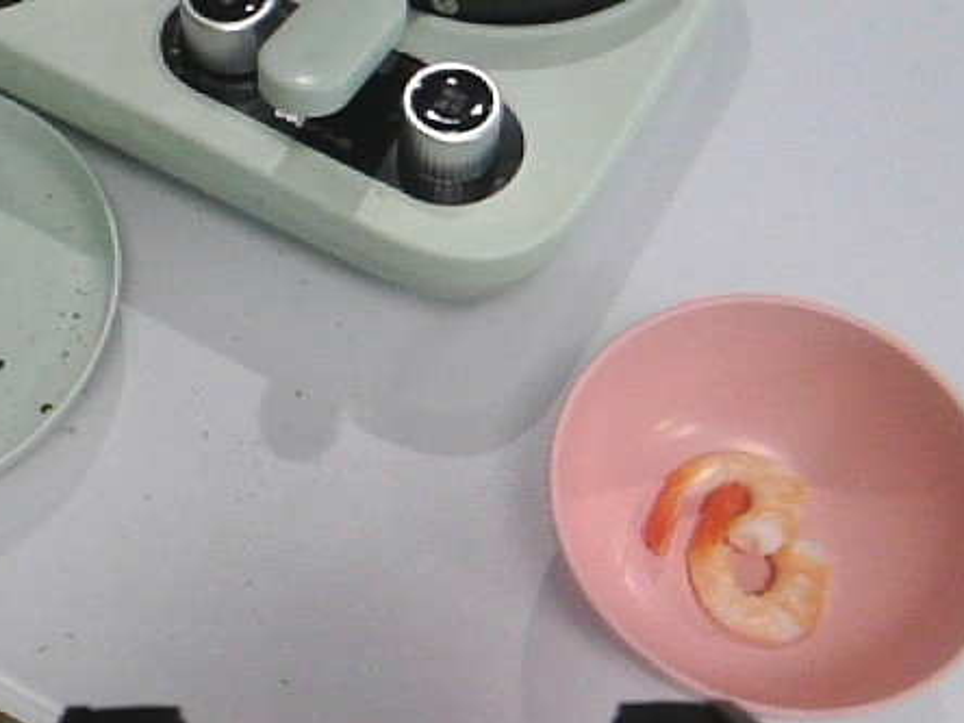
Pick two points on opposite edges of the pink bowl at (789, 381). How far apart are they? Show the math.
True span ≈ 12.8 cm
Opposite edges: (780, 298), (780, 708)
Span in pixels = 708 - 298 = 410 px
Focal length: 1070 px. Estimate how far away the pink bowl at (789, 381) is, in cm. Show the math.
Distance from the camera = focal length × true span / span in pixels = 1070 × 12.8 / 410 = 33.4 cm
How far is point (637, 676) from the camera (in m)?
0.354
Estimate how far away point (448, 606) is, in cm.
36.1
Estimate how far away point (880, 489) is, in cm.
35.2
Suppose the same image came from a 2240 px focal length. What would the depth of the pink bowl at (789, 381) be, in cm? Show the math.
Distance from the camera = focal length × true span / span in pixels = 2240 × 12.8 / 410 = 69.9 cm
